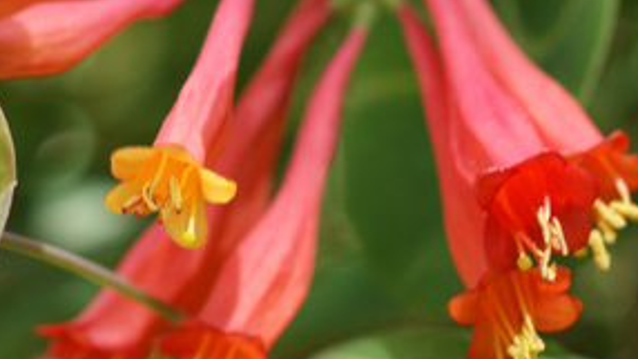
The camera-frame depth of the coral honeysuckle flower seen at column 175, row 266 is 19.9 centimetres.
